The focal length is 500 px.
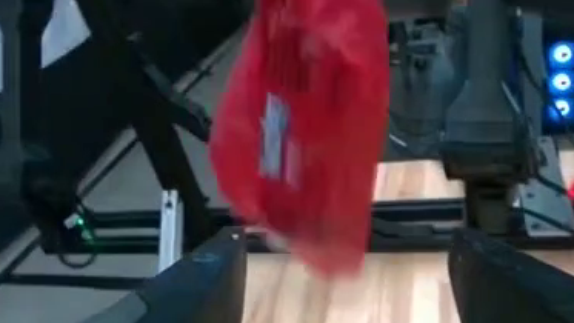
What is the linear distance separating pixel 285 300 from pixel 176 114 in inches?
9.72

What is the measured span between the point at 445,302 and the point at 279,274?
0.665ft

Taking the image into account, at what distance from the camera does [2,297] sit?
7.509ft

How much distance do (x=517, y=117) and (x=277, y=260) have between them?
333mm

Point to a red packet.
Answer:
(293, 111)

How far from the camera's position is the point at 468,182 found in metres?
0.515

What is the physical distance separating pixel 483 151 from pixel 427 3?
13.40 inches

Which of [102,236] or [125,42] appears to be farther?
[102,236]

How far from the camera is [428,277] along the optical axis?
538 millimetres

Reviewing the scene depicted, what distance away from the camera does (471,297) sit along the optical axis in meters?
0.093

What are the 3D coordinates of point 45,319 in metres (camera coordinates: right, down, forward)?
(-0.982, 0.645, 2.073)

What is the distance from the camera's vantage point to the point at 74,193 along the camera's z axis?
771mm

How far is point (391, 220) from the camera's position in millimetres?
622

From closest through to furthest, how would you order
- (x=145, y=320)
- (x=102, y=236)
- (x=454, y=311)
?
(x=145, y=320)
(x=454, y=311)
(x=102, y=236)

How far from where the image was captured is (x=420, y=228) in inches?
23.07

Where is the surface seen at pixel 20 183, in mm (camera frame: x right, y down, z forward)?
(-356, 30, 688)

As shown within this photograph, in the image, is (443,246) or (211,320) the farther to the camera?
(443,246)

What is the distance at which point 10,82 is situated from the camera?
26.14 inches
